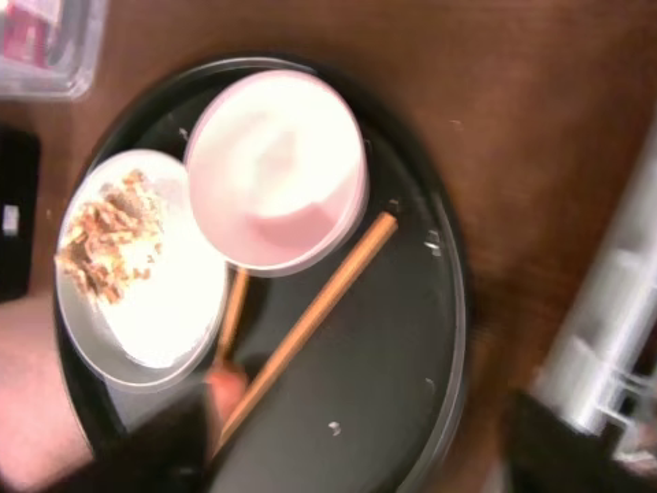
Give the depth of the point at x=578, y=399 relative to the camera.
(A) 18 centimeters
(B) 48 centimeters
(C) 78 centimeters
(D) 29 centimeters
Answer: (A) 18 centimeters
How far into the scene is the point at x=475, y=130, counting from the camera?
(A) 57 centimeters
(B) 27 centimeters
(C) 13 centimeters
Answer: (B) 27 centimeters
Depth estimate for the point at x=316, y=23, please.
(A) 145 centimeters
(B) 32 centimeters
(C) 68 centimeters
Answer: (B) 32 centimeters
